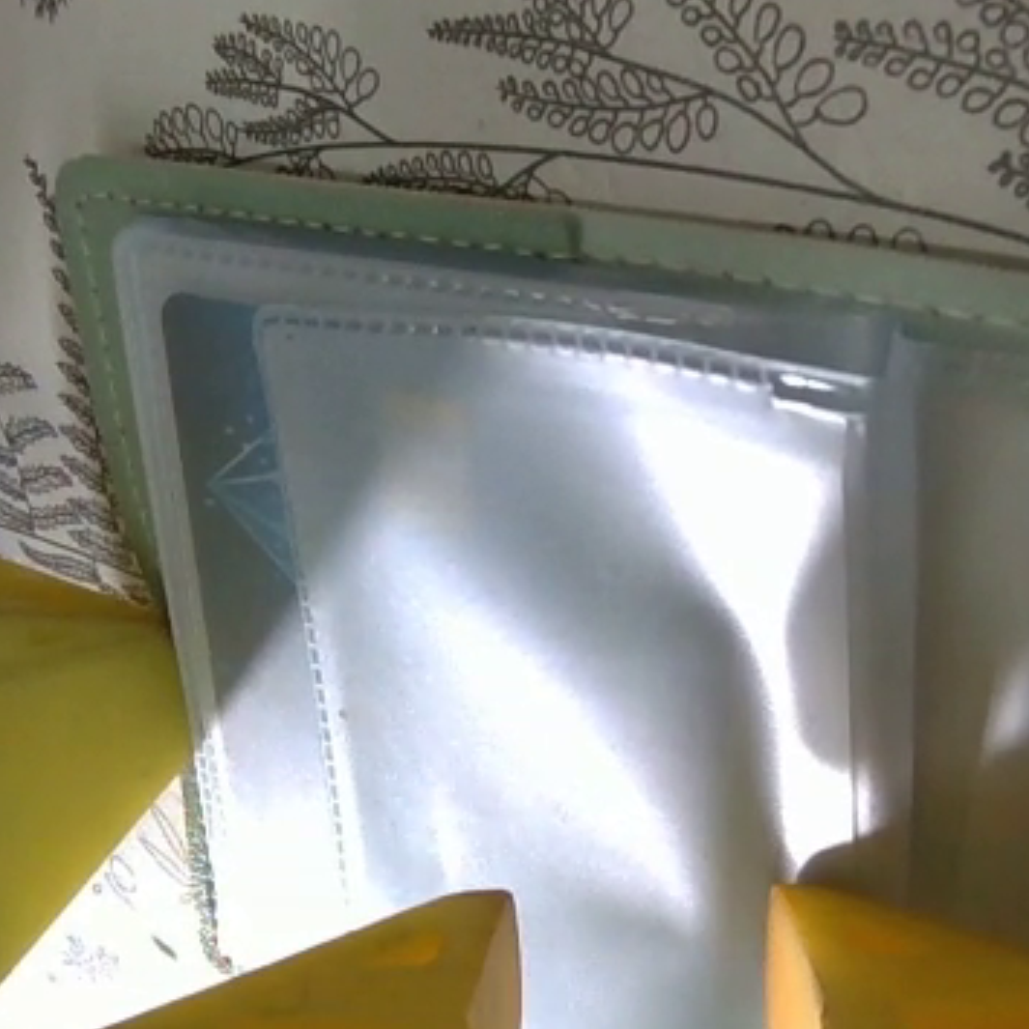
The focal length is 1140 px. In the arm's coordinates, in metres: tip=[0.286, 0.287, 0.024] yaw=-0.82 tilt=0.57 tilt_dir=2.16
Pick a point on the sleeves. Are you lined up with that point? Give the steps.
Sleeves: pixel (563, 598)
Where the gripper would land: (695, 887)
Gap right in the image ≈ -0.012 m
Gap up in the image ≈ 0.026 m
Image right, in the arm's axes = (cos(yaw), sin(yaw)) = (cos(-0.82), sin(-0.82)) = (0.682, -0.731)
Image up, in the arm's axes = (-sin(yaw), cos(yaw)) = (0.731, 0.682)
Move = gap right * image right + gap up * image up = -0.012 * (0.682, -0.731) + 0.026 * (0.731, 0.682) = (0.011, 0.027) m
Target = tip + move = (0.286, 0.287) + (0.011, 0.027) = (0.297, 0.314) m
Length of the move = sqrt(0.011^2 + 0.027^2) = 0.029 m
Lined up (within 0.02 m)? 0.029 >= 0.02, so no
